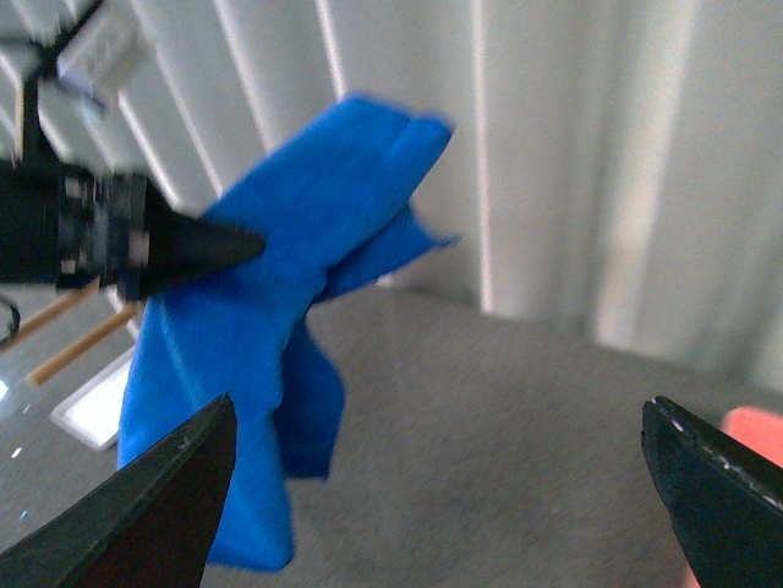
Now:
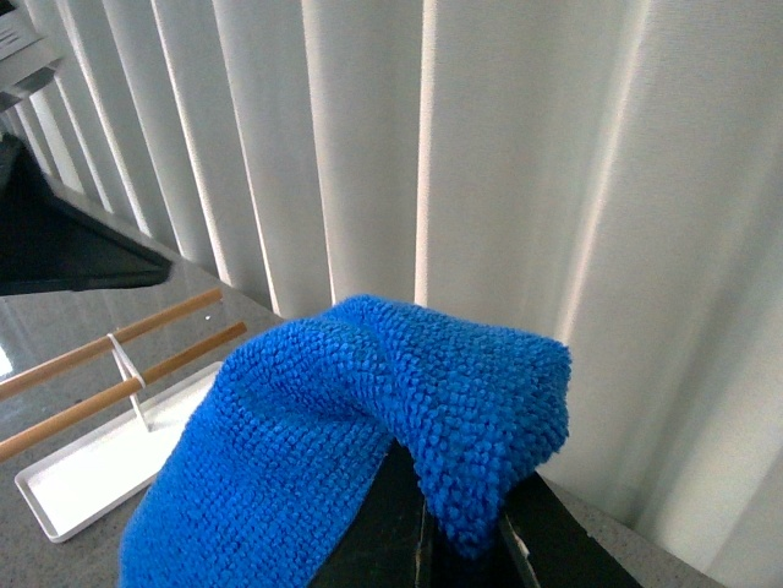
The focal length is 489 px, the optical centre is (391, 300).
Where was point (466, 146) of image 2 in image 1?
[373, 43]
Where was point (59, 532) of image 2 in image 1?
[99, 444]
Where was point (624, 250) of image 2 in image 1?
[513, 102]
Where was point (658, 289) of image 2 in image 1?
[548, 132]
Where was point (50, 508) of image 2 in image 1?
[89, 429]
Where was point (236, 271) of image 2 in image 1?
hidden
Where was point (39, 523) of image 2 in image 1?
[82, 442]
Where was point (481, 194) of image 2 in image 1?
[395, 85]
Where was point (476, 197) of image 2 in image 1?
[391, 89]
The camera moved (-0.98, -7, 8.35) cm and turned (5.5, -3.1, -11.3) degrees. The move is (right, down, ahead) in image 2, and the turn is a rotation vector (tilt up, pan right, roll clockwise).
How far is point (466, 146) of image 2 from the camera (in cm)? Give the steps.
Match in image 1: (373, 43)
Lens distortion: small
Without the rotation = (373, 43) rotated by (-5.5, 3.1, 11.3) degrees = (444, 103)
Shift in y = 103 - 146 = -43 px
Pixels from centre = 103 - 300 = -197 px
Depth = (focal length * move down - pixels from centre * move ahead) / shift = (489 * (-7) - (-197) * 8.35) / (-43) = (-3423 - (-1644.95)) / (-43) = -1778.05 / (-43) = 41.4 cm
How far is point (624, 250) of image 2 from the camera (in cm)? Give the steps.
Match in image 1: (513, 102)
Lens distortion: small
Without the rotation = (513, 102) rotated by (-5.5, 3.1, 11.3) degrees = (569, 181)
Shift in y = 181 - 250 = -69 px
Pixels from centre = 181 - 300 = -119 px
Depth = (focal length * move down - pixels from centre * move ahead) / shift = (489 * (-7) - (-119) * 8.35) / (-69) = (-3423 - (-993.65)) / (-69) = -2429.35 / (-69) = 35.2 cm
